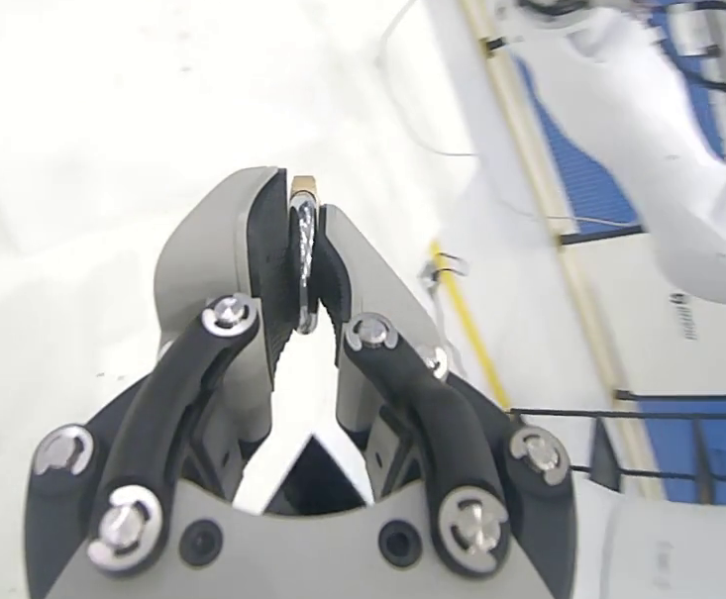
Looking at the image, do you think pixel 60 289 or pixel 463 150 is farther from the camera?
pixel 463 150

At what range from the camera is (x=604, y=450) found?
2.298 meters

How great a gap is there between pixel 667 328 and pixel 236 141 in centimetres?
432.3

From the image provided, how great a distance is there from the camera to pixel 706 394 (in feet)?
13.613

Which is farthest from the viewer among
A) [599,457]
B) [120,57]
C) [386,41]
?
[599,457]

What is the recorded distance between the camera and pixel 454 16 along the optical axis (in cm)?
268.8

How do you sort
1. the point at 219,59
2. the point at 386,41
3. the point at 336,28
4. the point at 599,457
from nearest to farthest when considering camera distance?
the point at 219,59
the point at 336,28
the point at 386,41
the point at 599,457

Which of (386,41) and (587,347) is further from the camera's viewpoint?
(587,347)

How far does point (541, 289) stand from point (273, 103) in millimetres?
3130

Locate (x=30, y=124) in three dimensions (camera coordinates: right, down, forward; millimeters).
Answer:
(-171, -88, 214)

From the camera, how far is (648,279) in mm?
3670

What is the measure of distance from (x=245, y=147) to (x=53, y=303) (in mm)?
178

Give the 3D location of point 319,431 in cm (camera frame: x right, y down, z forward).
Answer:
(-3.6, 10.7, 40.9)

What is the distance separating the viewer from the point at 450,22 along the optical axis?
2631 millimetres

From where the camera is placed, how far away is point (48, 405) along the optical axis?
8.97 inches

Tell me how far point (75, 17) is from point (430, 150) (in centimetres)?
46.0

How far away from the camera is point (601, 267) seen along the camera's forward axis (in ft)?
12.358

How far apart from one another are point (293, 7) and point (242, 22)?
77 millimetres

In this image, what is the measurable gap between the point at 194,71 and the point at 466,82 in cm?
273.1

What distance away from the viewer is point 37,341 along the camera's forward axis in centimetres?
22.2

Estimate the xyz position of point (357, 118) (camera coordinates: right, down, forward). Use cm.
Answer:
(-0.5, -18.6, 47.2)

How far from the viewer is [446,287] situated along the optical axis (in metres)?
2.159

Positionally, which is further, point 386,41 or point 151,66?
point 386,41
